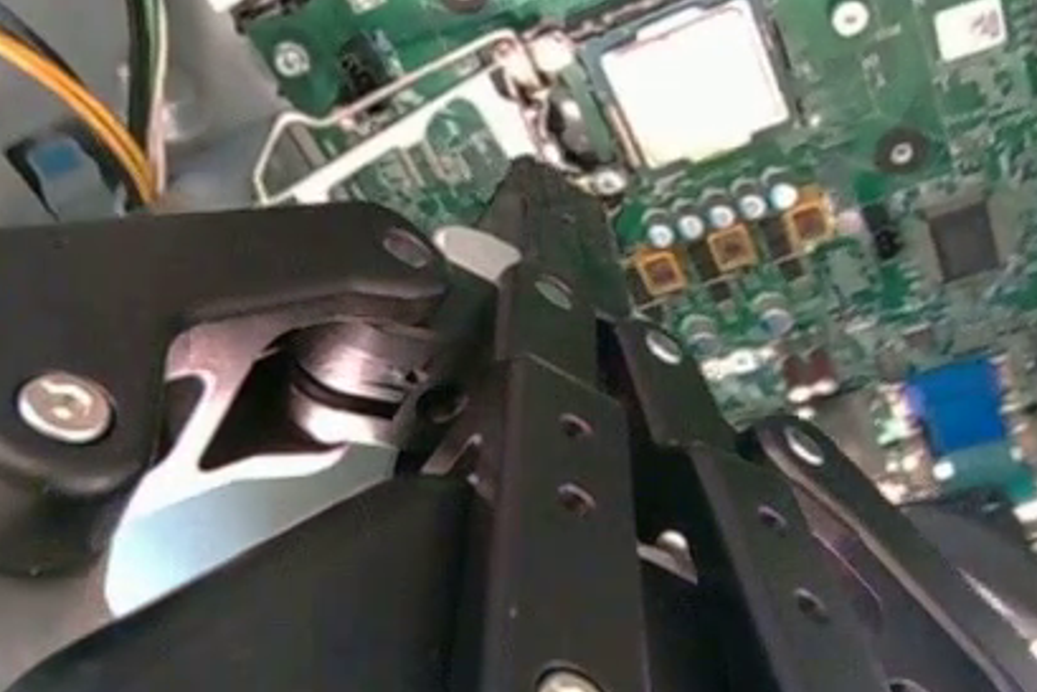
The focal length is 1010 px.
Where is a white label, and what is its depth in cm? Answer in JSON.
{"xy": [972, 26], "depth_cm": 21.0}
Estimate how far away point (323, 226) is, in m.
0.11
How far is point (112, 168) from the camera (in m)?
0.26
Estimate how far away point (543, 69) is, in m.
0.22
